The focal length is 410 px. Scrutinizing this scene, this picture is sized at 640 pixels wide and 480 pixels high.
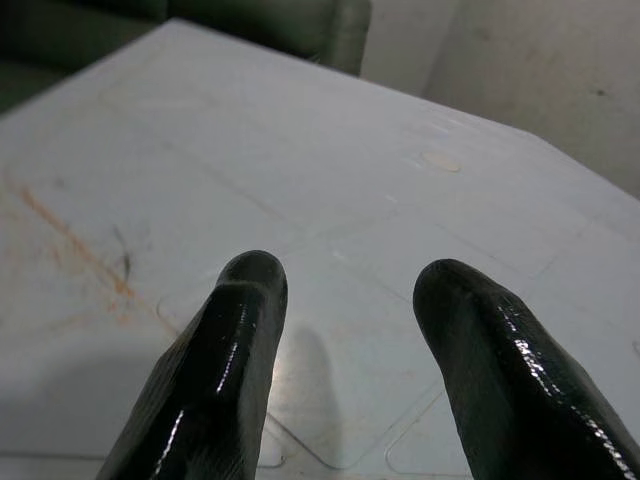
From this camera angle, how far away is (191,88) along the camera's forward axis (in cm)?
42.8

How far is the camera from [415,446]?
153 millimetres

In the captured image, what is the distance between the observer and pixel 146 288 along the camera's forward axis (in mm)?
176

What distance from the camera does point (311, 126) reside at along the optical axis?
44.1 cm

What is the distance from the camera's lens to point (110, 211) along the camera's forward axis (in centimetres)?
21.2

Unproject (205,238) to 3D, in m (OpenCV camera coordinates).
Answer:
(-0.065, -0.001, 0.218)

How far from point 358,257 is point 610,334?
0.172 m

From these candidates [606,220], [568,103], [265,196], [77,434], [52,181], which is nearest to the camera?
[77,434]

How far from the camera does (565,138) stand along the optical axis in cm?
94.1

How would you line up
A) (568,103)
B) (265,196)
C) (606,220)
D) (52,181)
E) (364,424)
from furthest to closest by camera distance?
(568,103), (606,220), (265,196), (52,181), (364,424)

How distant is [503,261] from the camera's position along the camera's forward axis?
30.5 cm

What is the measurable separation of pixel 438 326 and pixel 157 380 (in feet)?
0.198

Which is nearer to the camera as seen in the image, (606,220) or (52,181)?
(52,181)

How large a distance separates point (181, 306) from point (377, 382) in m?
0.090

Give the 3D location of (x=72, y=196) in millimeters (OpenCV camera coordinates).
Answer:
(-135, -24, 214)

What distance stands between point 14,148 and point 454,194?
0.348 metres

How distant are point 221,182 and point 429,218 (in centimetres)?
16.6

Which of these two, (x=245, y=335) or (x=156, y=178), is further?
(x=156, y=178)

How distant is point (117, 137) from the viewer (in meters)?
0.284

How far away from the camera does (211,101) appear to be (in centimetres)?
41.0

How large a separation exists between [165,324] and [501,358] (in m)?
0.136

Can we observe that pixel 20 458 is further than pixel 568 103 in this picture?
No

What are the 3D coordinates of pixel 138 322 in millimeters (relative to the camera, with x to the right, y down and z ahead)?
(-75, 32, 160)
